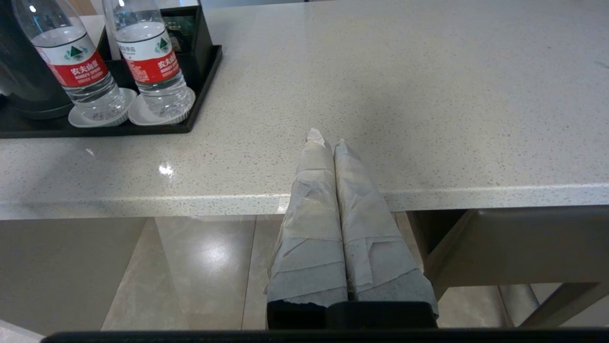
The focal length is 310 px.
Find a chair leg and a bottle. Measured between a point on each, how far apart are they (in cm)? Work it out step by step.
Chair leg: at (574, 297), depth ~ 63.8 cm
Bottle: at (134, 19), depth ~ 36.5 cm
Offset in the image plane ~ 87.9 cm
Depth offset = 63.8 - 36.5 = 27.3 cm
Straight-line distance = sqrt(offset in the image plane**2 + depth offset**2) = sqrt(87.9**2 + 27.3**2) = 92.0 cm
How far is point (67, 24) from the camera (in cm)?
38.4
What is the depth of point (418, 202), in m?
0.37
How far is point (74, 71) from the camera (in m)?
0.41
